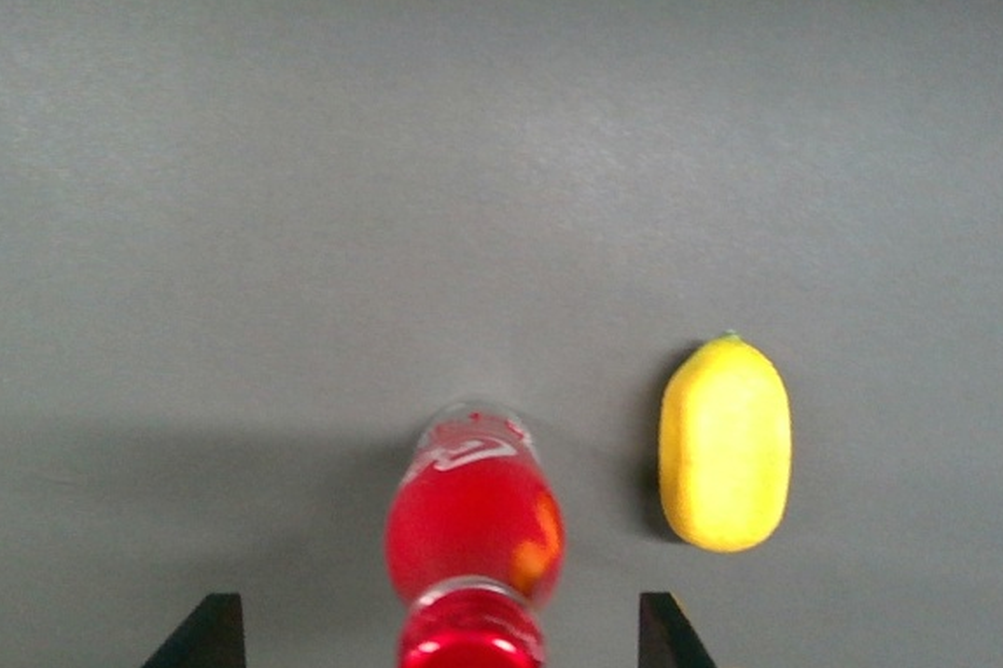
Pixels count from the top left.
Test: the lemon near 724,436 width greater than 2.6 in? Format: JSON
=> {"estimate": false}
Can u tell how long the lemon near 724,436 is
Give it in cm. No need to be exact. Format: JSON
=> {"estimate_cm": 9}
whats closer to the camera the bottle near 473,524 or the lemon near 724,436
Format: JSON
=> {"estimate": "bottle"}
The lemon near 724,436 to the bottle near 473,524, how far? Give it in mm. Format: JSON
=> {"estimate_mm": 132}
